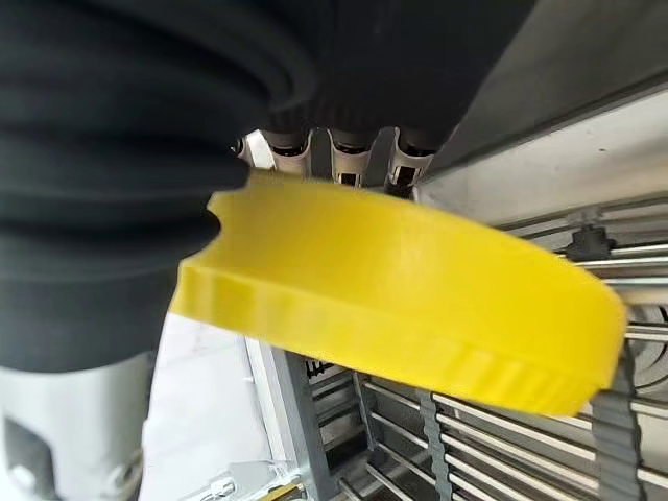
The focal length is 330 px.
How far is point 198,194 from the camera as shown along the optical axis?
0.185 ft

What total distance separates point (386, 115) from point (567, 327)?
3.24 inches

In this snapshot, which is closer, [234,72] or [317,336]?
[234,72]

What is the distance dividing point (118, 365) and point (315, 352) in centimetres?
5.4

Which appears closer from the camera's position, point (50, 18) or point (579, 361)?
point (50, 18)

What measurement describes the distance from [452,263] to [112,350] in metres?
0.084

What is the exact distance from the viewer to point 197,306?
10.8cm

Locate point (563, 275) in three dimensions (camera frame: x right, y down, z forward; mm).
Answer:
(74, 2, 99)

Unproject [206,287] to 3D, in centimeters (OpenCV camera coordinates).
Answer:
(-3.5, 0.6, 10.1)

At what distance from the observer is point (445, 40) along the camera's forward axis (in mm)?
60

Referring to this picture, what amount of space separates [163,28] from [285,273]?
0.212ft

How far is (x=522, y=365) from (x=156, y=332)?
96mm

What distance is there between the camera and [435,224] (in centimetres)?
9.2

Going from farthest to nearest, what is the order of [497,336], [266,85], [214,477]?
[214,477]
[497,336]
[266,85]

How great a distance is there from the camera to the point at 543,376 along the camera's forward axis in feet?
0.315

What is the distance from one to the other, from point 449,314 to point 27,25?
0.098 metres

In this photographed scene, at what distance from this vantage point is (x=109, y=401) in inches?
2.38

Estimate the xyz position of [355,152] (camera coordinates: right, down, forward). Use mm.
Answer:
(15, -47, 132)

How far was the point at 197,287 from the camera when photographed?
10.2 cm

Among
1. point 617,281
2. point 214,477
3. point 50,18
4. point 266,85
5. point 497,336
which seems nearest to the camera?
point 50,18

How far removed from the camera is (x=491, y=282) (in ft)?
0.301

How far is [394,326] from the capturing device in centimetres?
9.5
